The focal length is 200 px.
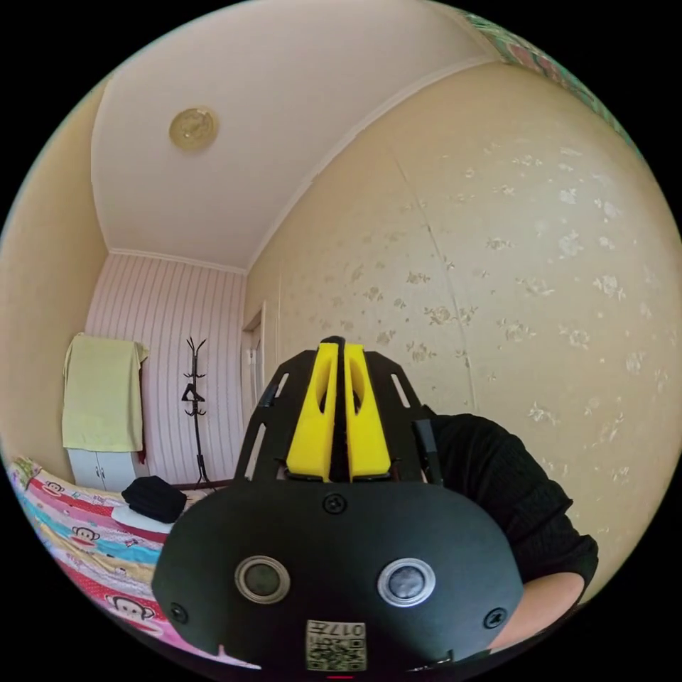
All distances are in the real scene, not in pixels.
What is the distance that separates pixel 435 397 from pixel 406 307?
0.29m

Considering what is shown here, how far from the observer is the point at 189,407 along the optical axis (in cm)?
174.0

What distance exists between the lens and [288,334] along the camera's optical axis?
1.28 meters

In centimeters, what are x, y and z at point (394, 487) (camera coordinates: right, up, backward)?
(1.5, -4.1, -5.0)

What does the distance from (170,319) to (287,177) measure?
189.5 centimetres

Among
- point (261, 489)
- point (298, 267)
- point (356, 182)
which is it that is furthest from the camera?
point (298, 267)

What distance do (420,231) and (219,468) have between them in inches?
108.63

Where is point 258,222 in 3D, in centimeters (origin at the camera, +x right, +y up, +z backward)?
(-81.6, 121.4, -161.5)

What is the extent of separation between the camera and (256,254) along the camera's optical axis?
81.28 inches

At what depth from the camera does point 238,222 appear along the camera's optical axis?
1563mm

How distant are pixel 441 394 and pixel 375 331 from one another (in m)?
0.32

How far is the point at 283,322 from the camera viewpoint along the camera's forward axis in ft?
4.43

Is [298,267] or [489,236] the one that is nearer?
[489,236]

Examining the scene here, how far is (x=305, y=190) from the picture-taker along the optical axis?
1.28 m

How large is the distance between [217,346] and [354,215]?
2.08 metres

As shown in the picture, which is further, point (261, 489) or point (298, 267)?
point (298, 267)

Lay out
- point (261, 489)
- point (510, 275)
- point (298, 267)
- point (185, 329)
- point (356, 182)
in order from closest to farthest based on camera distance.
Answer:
point (261, 489), point (510, 275), point (356, 182), point (298, 267), point (185, 329)

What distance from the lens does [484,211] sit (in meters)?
0.41

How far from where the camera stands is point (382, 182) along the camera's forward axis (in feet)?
2.28

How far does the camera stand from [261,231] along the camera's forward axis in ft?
5.77

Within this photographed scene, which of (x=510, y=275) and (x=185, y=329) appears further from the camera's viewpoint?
(x=185, y=329)

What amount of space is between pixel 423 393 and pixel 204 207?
85.32 inches

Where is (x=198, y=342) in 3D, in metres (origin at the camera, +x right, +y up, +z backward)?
(-1.654, 0.059, -1.941)
